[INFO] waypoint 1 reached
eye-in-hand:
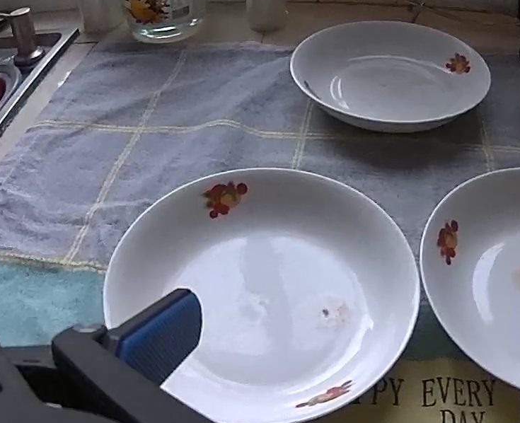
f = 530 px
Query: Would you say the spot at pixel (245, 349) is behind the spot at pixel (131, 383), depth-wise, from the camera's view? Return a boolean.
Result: true
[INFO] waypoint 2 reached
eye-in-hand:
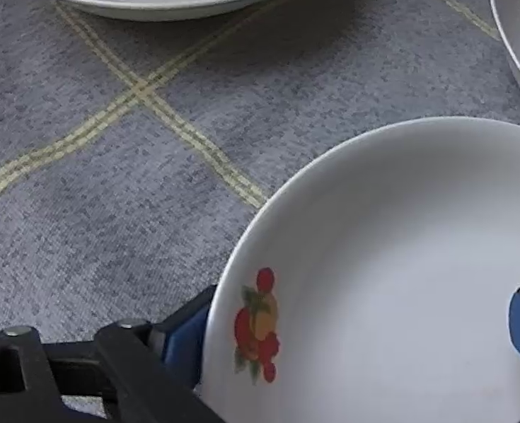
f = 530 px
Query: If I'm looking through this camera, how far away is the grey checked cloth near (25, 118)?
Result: about 19.2 centimetres
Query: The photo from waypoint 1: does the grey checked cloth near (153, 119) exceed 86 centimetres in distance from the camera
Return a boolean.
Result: false
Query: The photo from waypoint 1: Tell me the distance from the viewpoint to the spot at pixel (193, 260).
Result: about 34.9 centimetres
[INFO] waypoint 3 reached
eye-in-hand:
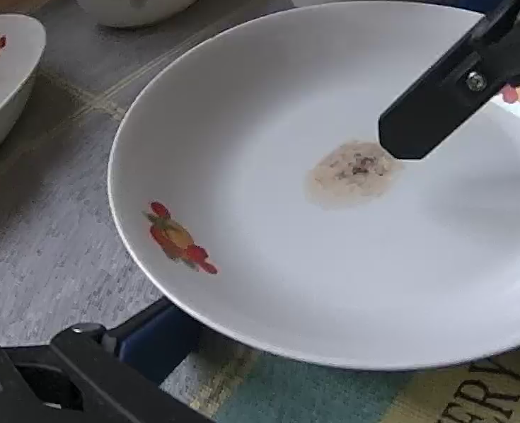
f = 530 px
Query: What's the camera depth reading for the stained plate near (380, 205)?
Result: about 18.1 centimetres
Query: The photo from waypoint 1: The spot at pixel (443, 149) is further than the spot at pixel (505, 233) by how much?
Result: about 7.9 centimetres
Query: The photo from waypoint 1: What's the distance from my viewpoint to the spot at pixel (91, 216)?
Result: about 39.3 centimetres
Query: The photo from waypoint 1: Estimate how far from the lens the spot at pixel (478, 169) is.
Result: about 39.7 centimetres
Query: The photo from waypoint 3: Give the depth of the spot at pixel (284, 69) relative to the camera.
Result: about 22.9 centimetres
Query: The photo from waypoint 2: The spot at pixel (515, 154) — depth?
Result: about 16.0 centimetres
